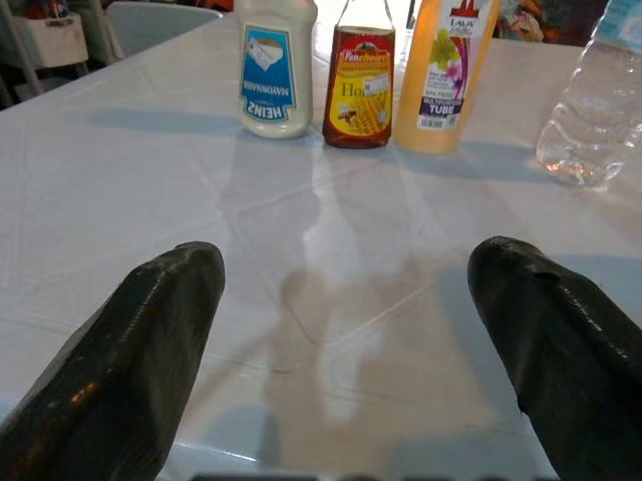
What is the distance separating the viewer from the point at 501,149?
1.151 feet

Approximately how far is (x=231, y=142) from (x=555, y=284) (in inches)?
11.29

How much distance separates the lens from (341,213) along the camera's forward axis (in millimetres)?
257

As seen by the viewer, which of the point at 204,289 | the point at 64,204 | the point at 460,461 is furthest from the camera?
the point at 64,204

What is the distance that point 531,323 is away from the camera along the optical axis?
0.252 feet

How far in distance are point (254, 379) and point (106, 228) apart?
0.130 meters

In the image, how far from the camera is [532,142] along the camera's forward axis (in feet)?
1.208

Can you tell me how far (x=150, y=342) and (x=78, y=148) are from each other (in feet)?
0.965

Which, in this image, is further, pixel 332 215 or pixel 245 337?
pixel 332 215

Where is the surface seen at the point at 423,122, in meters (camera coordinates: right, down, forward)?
(0.075, -0.089, 0.312)

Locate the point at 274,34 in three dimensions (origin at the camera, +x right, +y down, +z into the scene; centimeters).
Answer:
(-3.6, -14.2, 28.2)

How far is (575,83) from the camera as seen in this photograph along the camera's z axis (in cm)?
28.9

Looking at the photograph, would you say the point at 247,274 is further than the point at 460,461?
Yes

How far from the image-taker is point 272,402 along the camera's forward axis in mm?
155

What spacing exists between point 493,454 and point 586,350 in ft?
0.339

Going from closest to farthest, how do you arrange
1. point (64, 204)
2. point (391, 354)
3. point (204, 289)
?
point (204, 289)
point (391, 354)
point (64, 204)

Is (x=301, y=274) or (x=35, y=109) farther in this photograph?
(x=35, y=109)

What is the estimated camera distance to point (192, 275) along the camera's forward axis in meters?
0.083

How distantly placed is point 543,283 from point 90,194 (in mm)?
261

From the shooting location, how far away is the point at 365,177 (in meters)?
0.294

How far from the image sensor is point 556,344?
0.229ft

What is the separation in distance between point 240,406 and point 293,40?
0.794 ft

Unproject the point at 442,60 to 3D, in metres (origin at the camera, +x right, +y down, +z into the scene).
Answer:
(0.082, -0.124, 0.284)
